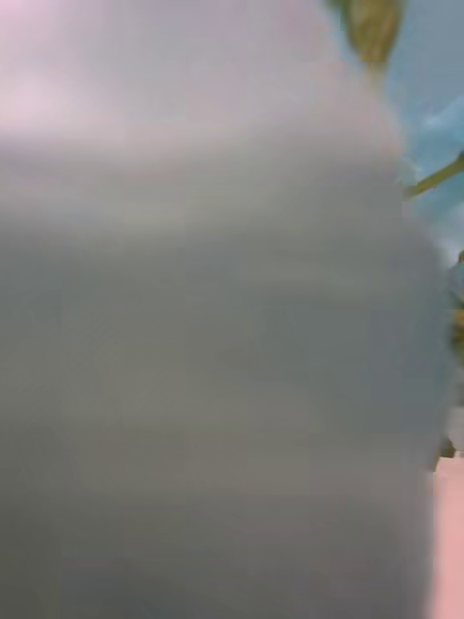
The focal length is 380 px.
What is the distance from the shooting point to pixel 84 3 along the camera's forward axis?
0.337 feet
